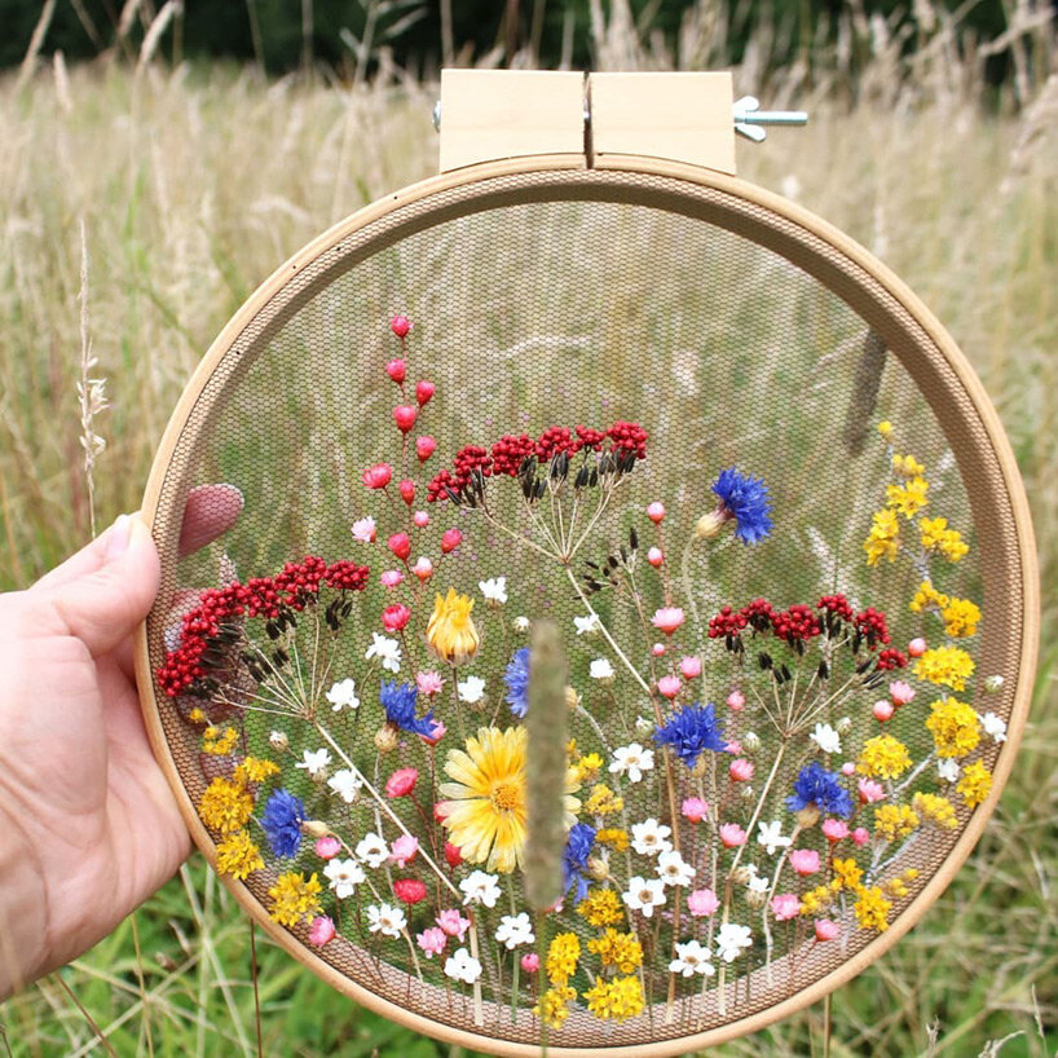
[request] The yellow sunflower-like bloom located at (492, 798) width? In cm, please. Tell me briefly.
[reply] Something like 3.2 cm.
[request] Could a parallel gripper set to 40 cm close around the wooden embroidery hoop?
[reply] yes
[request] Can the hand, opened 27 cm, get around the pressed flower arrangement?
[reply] yes
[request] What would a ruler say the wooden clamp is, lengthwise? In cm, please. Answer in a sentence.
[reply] I make the wooden clamp about 6.5 cm.
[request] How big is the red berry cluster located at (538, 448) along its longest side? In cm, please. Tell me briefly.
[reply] About 5.0 cm.
